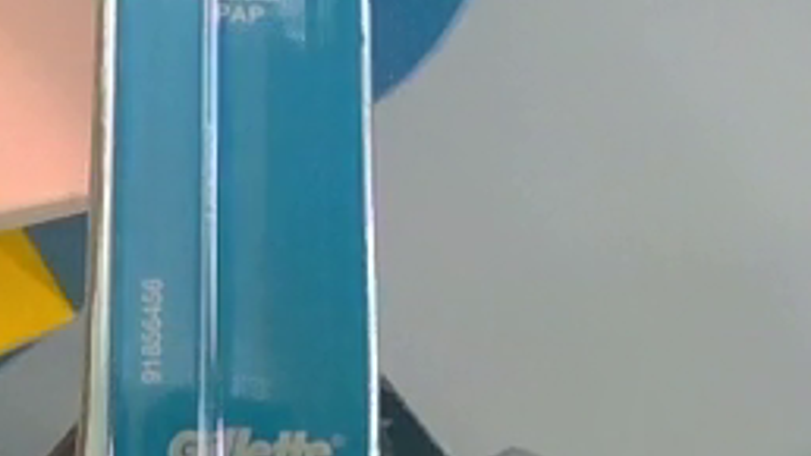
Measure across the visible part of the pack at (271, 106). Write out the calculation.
Physical size ≈ 2.2 cm
Edges: (101, 99), (368, 111)
Apparent size = √((368 - 101)² + (111 - 99)²) = 267 px
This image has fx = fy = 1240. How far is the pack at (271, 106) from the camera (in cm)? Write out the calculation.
Distance = focal length × physical size / apparent size = 1240 × 2.2 / 267 = 10.2 cm
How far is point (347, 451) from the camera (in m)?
0.096
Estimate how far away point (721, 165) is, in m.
0.712
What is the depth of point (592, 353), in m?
0.782
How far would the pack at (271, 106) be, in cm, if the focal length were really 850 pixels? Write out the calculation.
Distance = focal length × physical size / apparent size = 850 × 2.2 / 267 = 7.0 cm
